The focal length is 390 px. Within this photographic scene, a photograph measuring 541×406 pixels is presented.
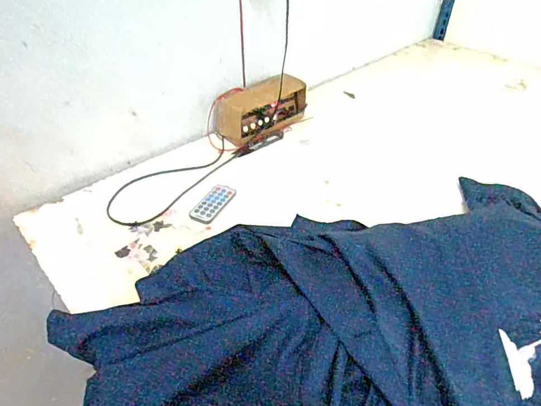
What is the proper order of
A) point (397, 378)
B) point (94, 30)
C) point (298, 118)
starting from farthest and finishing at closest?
point (298, 118) → point (94, 30) → point (397, 378)

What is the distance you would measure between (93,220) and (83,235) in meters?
0.030

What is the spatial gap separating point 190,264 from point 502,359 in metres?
0.357

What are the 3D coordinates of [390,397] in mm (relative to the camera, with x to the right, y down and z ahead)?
(108, 174, 349)

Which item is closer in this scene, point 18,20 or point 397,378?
point 397,378

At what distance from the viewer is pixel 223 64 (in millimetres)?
715

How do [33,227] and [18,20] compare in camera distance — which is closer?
[18,20]

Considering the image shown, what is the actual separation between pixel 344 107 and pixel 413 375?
61.8 centimetres

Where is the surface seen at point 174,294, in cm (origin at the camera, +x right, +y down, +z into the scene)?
(-11.4, 10.9, 46.8)

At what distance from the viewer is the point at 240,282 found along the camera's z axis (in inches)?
18.18

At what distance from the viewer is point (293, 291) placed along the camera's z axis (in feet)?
1.407

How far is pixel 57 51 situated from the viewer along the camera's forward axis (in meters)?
0.527

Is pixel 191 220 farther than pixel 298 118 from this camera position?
No

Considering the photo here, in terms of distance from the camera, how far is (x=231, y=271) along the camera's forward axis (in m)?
0.478

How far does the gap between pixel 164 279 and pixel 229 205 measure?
0.542ft

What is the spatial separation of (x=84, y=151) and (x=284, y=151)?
1.118 feet

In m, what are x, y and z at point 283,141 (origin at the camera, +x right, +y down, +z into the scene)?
(0.026, -0.120, 0.754)

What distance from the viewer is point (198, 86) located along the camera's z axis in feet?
2.326

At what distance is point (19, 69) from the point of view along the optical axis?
0.487m

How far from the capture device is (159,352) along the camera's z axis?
0.422 m

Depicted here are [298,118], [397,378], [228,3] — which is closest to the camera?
[397,378]

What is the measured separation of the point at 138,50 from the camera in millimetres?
625

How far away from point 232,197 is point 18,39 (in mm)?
342
